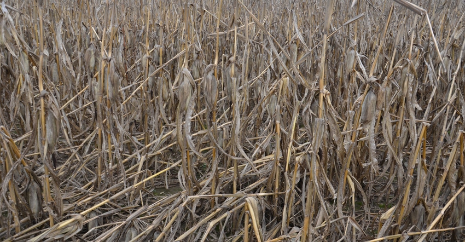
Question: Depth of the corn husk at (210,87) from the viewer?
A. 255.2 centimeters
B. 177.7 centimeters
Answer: A.

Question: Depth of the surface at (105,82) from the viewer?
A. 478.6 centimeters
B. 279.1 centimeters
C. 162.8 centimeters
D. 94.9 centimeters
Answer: B.

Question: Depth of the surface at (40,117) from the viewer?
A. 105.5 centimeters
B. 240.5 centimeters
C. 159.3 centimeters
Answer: B.

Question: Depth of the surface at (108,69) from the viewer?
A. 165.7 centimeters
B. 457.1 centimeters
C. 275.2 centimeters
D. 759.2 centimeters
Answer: C.

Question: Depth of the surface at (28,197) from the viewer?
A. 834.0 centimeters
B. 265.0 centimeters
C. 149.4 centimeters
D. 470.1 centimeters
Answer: B.

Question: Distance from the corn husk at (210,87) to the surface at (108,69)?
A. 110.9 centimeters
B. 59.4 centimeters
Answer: B.

